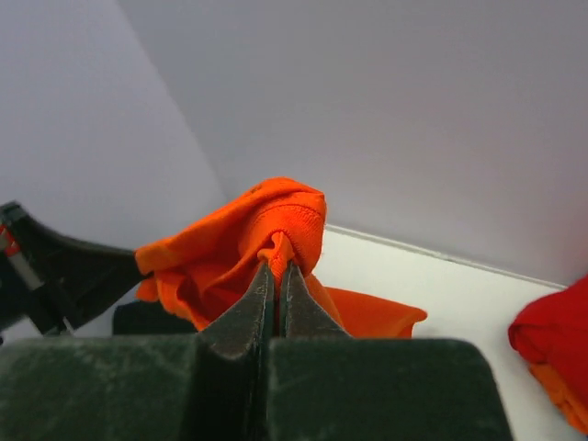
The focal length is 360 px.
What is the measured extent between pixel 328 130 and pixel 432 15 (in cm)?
27.7

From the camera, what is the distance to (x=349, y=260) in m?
0.826

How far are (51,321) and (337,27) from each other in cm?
51.5

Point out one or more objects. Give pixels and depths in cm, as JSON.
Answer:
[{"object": "orange cloth", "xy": [249, 239], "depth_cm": 16.8}]

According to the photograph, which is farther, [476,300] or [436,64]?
[476,300]

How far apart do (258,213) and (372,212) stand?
0.662 m

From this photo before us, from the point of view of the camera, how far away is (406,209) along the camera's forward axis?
2.423 feet

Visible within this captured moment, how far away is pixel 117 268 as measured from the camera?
0.994 feet

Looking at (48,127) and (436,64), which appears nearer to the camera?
(436,64)

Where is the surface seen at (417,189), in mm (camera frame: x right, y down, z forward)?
(229, -62, 682)

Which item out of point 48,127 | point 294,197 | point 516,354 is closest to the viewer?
point 294,197

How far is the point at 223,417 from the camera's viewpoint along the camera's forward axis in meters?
0.049

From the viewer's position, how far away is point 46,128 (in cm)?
66.7

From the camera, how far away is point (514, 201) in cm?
59.0

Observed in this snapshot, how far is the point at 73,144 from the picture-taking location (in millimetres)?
712

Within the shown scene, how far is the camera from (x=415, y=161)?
2.090ft

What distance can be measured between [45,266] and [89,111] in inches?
23.06

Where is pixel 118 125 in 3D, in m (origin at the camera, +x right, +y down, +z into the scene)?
(-0.389, -0.211, 0.779)
